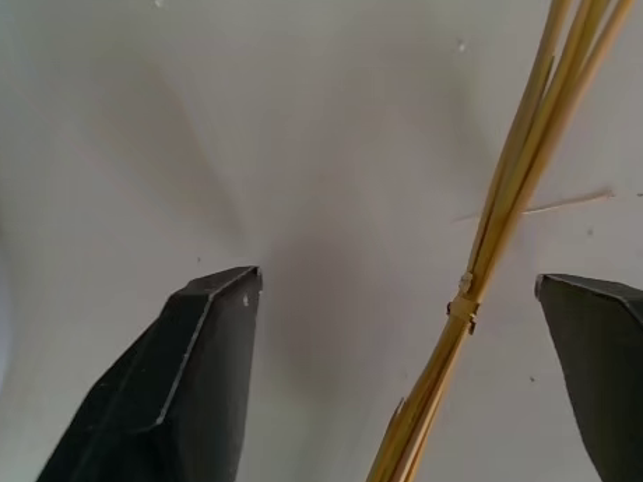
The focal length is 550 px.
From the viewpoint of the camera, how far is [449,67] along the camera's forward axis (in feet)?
0.362

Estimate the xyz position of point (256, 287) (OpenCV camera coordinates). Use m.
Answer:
(-0.011, 0.008, 0.094)

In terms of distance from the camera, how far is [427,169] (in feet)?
0.361

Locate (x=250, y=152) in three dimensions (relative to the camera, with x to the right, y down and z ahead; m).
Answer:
(-0.014, -0.018, 0.114)

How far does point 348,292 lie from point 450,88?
0.151ft

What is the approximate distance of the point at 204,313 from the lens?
0.247 ft

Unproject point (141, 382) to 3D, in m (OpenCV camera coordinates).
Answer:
(-0.021, 0.016, 0.066)

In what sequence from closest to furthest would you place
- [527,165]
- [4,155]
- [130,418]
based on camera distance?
[130,418]
[527,165]
[4,155]

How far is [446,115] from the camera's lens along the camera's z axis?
110 mm

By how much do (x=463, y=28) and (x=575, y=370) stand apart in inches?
2.75

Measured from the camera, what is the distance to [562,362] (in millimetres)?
94

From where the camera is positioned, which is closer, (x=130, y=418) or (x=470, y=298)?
(x=130, y=418)

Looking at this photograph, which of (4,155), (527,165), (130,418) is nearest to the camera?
(130,418)

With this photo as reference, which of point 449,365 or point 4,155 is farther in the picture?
point 4,155

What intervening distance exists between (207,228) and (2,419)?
5.6 centimetres

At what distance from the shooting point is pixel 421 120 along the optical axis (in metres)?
0.111

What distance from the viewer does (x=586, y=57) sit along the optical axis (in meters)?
0.091

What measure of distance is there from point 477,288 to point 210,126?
6.3 centimetres

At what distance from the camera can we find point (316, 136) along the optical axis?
0.113 m

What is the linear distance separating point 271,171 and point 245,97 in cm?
1.7

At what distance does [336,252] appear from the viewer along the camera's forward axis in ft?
0.363

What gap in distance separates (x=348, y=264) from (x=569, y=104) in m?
0.050

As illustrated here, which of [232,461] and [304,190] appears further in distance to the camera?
[304,190]
